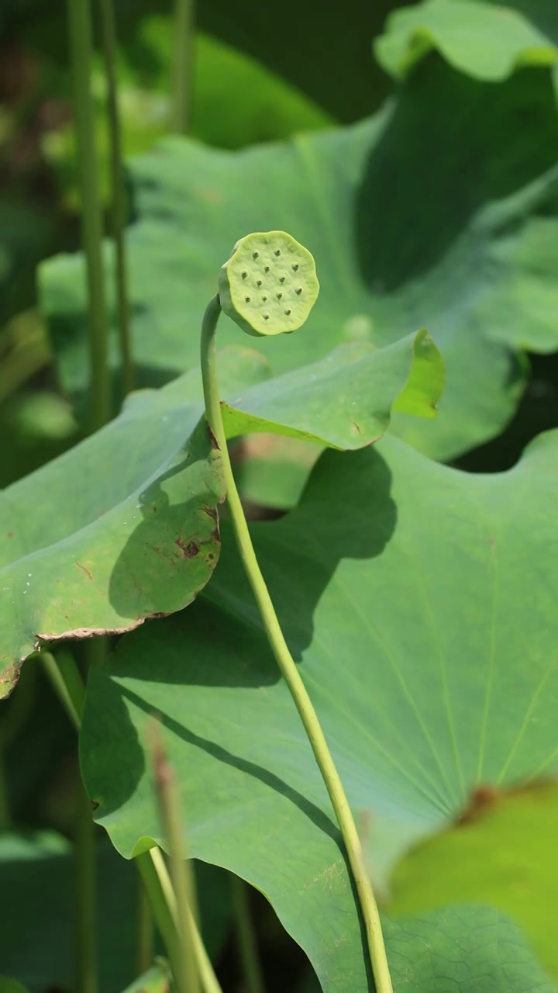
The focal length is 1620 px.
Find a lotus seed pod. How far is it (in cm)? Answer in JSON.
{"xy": [268, 283], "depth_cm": 116.1}
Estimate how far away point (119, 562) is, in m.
1.267
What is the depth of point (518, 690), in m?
1.423
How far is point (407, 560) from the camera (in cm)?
152.2
